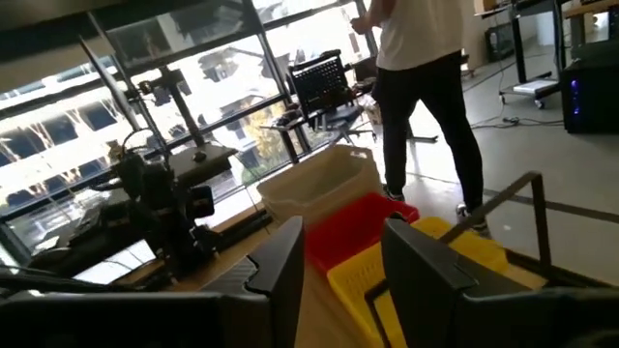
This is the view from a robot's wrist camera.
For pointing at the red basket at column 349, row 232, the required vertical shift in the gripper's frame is down.
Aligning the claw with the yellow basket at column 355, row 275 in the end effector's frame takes 3.3 cm to the right and 17.4 cm down.
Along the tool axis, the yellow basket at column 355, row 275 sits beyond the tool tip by 19.4 cm.
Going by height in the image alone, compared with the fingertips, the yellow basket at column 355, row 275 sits lower.
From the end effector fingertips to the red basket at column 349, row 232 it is 40.6 cm.
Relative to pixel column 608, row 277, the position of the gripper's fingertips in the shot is higher.
